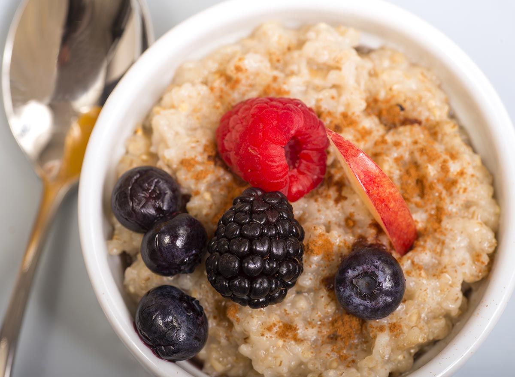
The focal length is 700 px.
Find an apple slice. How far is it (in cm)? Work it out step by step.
Pixel: (377, 194)
Endpoints: (327, 128), (412, 244)
Apparent span = sqrt((412 - 327)**2 + (244 - 128)**2) = 144 px
Real span ~ 3.0 cm
Depth = focal length * real span / apparent span = 700 * 3.0 / 144 = 14.6 cm
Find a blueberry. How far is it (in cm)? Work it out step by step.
Pixel: (370, 282)
Endpoints: (366, 245), (372, 319)
Apparent span = sqrt((372 - 366)**2 + (319 - 245)**2) = 74 px
Real span ~ 1.5 cm
Depth = focal length * real span / apparent span = 700 * 1.5 / 74 = 14.2 cm
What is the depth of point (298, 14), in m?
0.17
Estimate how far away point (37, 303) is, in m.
0.18
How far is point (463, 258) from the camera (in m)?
0.15
